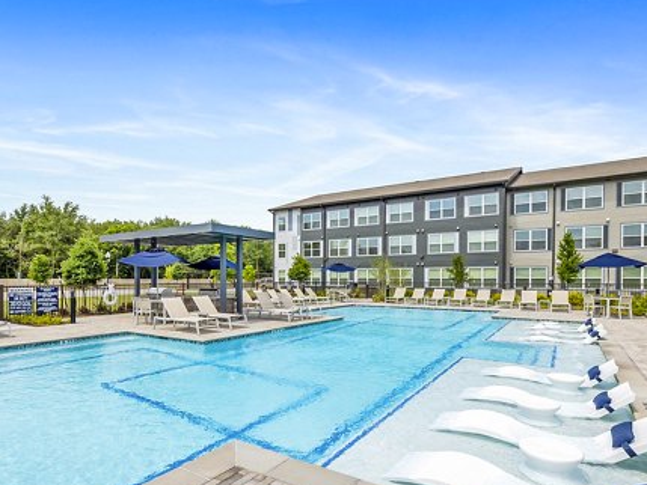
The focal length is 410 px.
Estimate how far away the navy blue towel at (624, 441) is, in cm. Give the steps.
Opposite edges: (625, 421), (630, 457)
Actual size ≈ 33.9 cm
Apparent size = √((630 − 625)² + (457 − 421)²) = 36 px
Distance from the camera = focal length × actual size / apparent size = 410 × 33.9 / 36 = 386.1 cm
